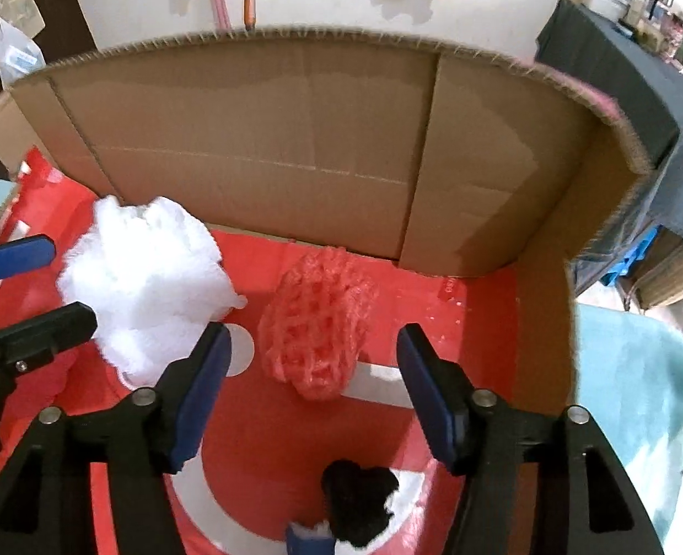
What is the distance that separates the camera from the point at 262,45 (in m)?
0.099

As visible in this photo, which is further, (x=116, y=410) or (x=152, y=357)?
(x=152, y=357)

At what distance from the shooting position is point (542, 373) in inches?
4.85

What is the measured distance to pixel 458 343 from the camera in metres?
0.186

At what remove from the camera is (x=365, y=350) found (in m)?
0.187

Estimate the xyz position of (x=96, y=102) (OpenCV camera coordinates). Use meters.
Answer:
(-0.134, -0.094, 0.132)

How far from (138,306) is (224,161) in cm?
8.6

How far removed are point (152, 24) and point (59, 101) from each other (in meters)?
1.306

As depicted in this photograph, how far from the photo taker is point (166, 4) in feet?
2.702

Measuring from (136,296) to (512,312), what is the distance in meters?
0.190

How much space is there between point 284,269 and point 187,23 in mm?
1280

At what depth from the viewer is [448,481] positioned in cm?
14.9

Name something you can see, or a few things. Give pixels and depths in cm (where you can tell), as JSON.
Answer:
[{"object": "box", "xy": [314, 139], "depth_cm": 13.7}, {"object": "pouf", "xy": [150, 286], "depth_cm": 14.0}, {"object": "red foam net", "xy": [316, 325]}]

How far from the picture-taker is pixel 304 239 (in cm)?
21.0

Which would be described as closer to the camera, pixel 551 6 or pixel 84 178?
pixel 84 178

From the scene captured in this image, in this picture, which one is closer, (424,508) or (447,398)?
(447,398)

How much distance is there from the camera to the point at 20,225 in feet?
0.573

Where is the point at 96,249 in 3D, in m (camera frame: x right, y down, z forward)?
(-0.122, -0.011, 0.138)
